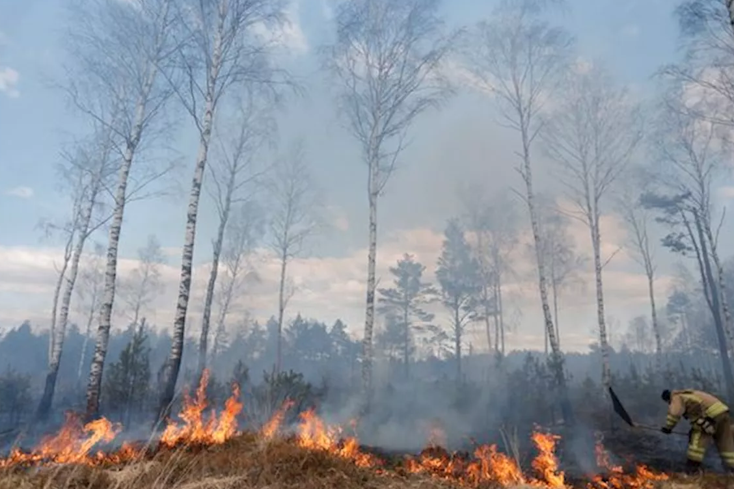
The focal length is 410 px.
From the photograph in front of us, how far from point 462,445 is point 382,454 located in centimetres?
295

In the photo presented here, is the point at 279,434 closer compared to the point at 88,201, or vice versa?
the point at 279,434

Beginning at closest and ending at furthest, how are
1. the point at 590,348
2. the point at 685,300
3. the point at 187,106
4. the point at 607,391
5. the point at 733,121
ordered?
1. the point at 187,106
2. the point at 733,121
3. the point at 607,391
4. the point at 685,300
5. the point at 590,348

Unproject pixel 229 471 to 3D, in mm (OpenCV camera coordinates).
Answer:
(-1596, 2634, 4616)

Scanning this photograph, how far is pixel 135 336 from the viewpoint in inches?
553

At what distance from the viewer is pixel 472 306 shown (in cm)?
3294

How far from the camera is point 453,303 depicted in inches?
1309

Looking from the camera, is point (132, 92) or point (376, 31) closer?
point (132, 92)

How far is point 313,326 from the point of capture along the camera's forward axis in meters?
57.3

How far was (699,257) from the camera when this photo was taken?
19.3m

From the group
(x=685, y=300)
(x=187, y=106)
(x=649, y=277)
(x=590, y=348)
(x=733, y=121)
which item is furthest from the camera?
(x=590, y=348)

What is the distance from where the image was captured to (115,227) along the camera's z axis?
10.8 m

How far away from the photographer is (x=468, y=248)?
33.5m

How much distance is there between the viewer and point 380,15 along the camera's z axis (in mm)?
15327

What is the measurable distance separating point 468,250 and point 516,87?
18620 mm

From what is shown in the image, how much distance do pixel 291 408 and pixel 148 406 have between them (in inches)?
232

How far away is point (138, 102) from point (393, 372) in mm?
28994

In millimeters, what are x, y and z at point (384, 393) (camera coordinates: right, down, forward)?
(785, 7043, 19054)

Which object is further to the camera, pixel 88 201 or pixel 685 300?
pixel 685 300

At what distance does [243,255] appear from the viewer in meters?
25.6

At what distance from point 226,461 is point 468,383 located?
21.0 m

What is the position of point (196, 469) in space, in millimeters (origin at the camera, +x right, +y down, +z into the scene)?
(-2009, 2661, 4693)

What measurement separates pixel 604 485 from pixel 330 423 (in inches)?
316
